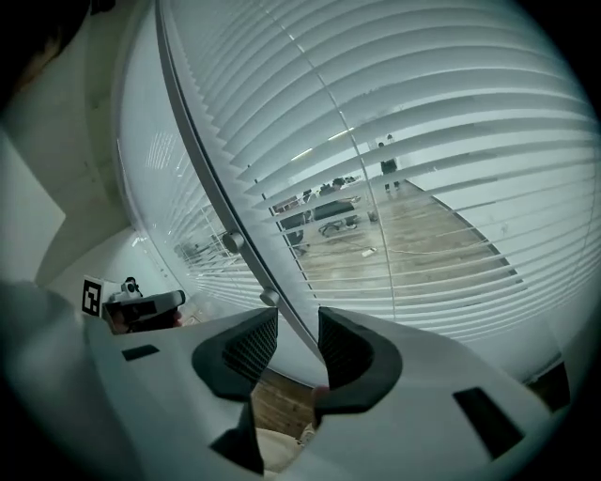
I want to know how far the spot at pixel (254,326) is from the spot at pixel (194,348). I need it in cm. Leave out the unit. 3.8
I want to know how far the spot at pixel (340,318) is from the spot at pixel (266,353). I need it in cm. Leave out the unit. 6.3
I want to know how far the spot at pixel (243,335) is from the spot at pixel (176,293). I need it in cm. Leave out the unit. 20.8
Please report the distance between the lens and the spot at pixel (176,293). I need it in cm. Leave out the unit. 18.0
